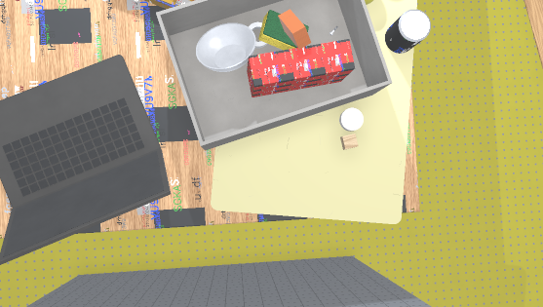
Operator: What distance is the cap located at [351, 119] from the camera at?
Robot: 4.3 ft
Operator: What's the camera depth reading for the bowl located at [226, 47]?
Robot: 4.3 ft
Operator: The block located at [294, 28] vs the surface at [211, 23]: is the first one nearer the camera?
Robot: Yes
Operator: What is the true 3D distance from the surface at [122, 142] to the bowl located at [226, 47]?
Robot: 1.0 ft
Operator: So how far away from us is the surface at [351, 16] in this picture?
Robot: 4.2 ft
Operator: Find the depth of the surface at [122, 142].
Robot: 4.3 ft
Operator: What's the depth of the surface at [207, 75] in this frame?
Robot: 4.3 ft
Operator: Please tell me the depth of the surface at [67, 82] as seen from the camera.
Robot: 4.3 ft
